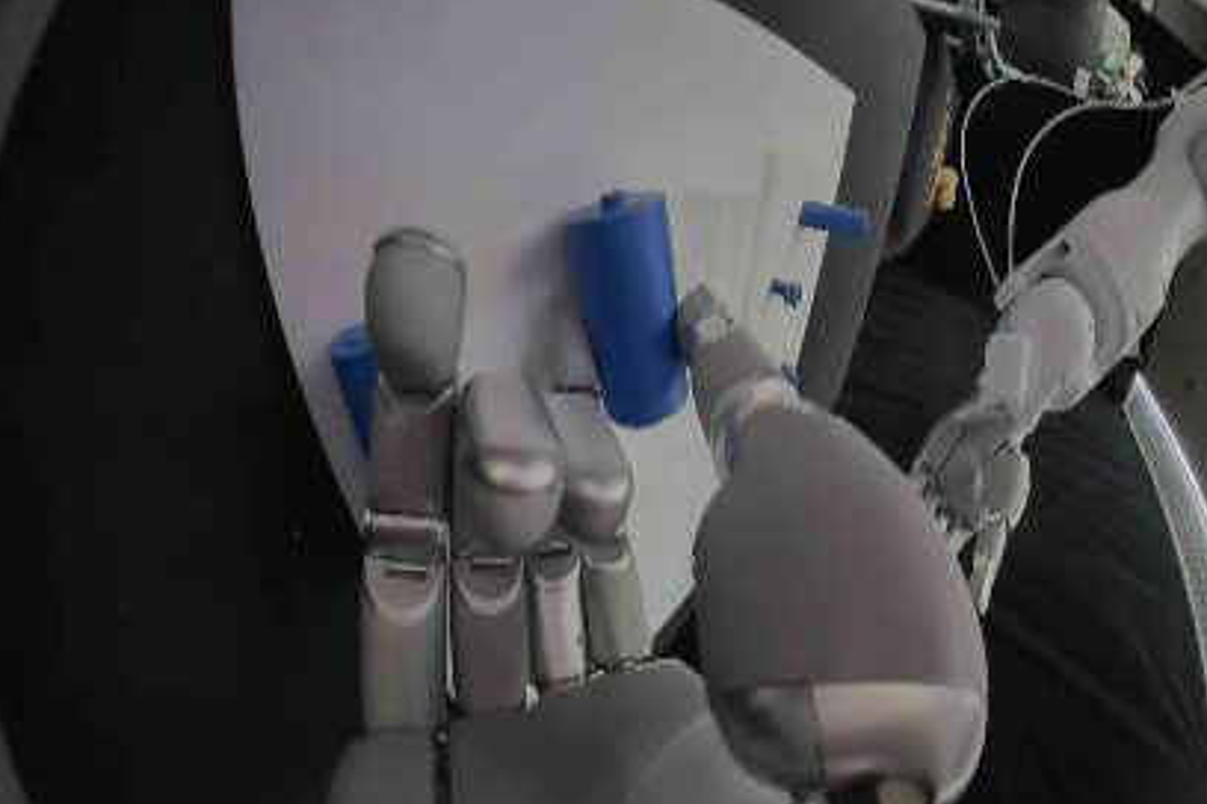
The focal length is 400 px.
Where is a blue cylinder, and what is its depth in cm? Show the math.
Pixel: (637, 305)
Endpoints: (578, 314), (676, 304)
Size in the image = sqrt((676 - 578)^2 + (314 - 304)^2) = 99 px
Real size ≈ 3.2 cm
Depth = focal length * real size / size in the image = 400 * 3.2 / 99 = 12.9 cm
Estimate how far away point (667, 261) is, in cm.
12.3
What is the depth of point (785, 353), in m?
0.346
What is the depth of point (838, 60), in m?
0.230
